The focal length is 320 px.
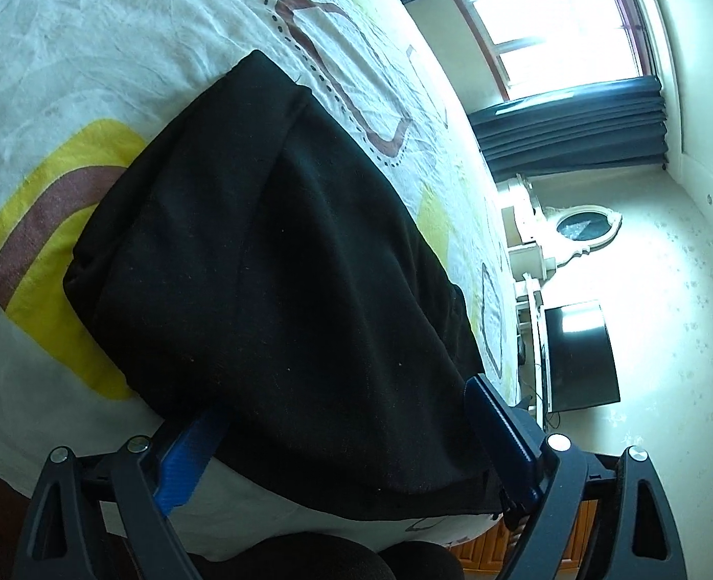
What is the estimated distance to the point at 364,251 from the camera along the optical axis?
15.8 centimetres

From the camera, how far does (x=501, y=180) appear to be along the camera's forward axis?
332.3 cm

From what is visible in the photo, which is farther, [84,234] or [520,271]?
[520,271]

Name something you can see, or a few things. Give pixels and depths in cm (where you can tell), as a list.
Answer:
- black pants (269, 280): 11.0 cm
- bed sheet (69, 80)
- dark knee (309, 576)
- window (545, 24)

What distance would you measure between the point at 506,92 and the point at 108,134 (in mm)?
3687

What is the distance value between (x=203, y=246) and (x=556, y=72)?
12.661 feet

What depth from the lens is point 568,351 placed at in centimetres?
187.5

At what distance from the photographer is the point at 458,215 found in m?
0.544

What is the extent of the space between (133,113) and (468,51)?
3444mm

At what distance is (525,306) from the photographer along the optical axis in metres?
2.203

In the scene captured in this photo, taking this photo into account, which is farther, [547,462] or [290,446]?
[290,446]

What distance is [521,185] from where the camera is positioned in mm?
3010

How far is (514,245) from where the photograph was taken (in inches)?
99.93

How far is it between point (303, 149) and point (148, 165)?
0.077 meters

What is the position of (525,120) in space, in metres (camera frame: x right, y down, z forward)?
(1.796, -1.793, 2.621)

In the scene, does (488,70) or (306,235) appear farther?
(488,70)

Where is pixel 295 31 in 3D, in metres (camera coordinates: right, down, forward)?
(-0.052, -0.228, 0.203)

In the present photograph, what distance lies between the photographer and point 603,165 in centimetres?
266.5
